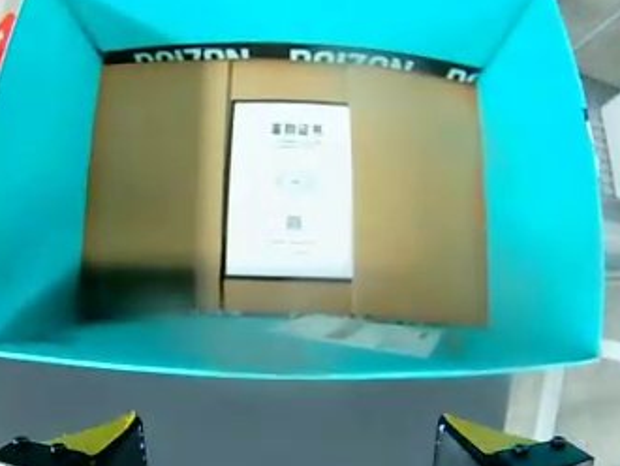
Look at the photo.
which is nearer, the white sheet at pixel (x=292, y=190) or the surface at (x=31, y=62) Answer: The surface at (x=31, y=62)
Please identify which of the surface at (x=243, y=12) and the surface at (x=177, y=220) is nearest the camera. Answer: The surface at (x=243, y=12)
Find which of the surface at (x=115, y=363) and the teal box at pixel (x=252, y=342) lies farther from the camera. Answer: The teal box at pixel (x=252, y=342)
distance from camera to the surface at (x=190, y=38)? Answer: 32.7 centimeters
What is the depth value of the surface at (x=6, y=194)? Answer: 21.6 centimeters
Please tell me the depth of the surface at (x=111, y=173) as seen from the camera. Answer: 34.4 centimeters
